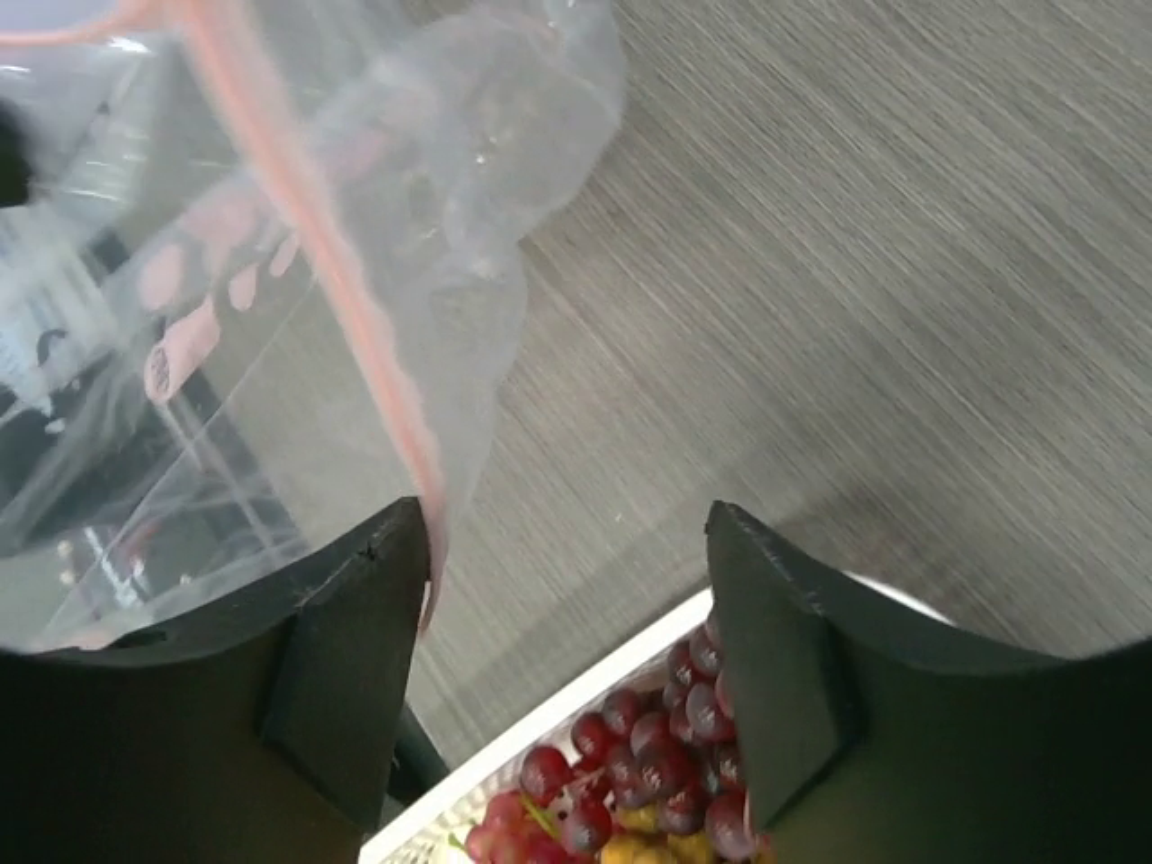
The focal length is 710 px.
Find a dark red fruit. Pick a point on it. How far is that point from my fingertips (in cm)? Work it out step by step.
Where the fingertips would meet: at (565, 516), depth: about 14.9 cm
Dark red fruit: at (546, 773), depth: about 30.4 cm
Ahead = object depth - fingertip depth = 30.4 - 14.9 = 15.5 cm
Right of the fingertips: about -1.1 cm
Down from the fingertips: about 13.0 cm
Total distance = sqrt(ahead^2 + right^2 + down^2) = sqrt(15.5^2 + (-1.1)^2 + 13.0^2) = 20.3 cm
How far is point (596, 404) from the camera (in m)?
0.368
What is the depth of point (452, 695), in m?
0.402
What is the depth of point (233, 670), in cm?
6.7
